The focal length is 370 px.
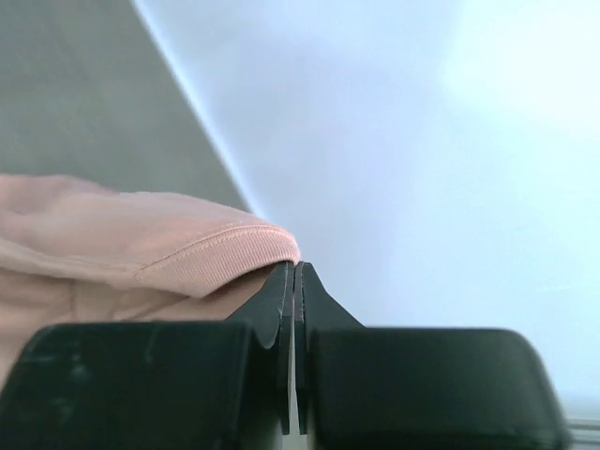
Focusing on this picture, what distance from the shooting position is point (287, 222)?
0.688m

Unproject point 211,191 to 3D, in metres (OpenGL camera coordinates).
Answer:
(-0.156, 0.057, -0.635)

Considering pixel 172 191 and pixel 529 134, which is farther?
pixel 172 191

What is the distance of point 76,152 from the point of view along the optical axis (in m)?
0.484

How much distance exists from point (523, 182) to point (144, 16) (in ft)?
2.171

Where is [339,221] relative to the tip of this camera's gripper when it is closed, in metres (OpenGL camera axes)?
(0.069, 0.023, -0.483)

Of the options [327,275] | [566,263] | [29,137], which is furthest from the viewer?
[327,275]

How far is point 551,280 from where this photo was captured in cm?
50.3

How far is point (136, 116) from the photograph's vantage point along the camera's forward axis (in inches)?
22.31

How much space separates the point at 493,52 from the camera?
43.1 centimetres

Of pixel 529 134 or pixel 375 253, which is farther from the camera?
pixel 375 253

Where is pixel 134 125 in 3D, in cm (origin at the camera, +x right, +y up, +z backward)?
(-25.6, 15.3, -56.0)

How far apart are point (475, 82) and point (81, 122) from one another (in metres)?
0.523

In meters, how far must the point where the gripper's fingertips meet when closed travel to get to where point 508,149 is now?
0.428

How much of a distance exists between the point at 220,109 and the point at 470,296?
1.718 ft

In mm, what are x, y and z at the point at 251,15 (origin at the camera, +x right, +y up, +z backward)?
(-75, 318, -554)

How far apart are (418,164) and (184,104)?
1.354 feet

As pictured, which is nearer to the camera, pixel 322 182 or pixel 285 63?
pixel 285 63

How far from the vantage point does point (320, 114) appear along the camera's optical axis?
567mm

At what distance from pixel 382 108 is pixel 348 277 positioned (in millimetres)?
305

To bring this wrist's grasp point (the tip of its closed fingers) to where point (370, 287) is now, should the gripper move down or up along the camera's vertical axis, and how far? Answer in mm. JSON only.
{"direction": "down", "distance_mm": 94}

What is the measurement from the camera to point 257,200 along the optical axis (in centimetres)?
70.0

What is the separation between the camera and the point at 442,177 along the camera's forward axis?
1.700 feet

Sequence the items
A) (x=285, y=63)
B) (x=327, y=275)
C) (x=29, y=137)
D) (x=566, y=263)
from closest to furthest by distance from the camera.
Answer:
1. (x=29, y=137)
2. (x=566, y=263)
3. (x=285, y=63)
4. (x=327, y=275)

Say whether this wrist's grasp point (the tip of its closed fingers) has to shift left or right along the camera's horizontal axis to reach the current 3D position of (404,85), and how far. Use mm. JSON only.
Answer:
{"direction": "right", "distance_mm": 142}

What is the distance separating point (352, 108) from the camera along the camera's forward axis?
539 mm

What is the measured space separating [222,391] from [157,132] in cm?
62.0
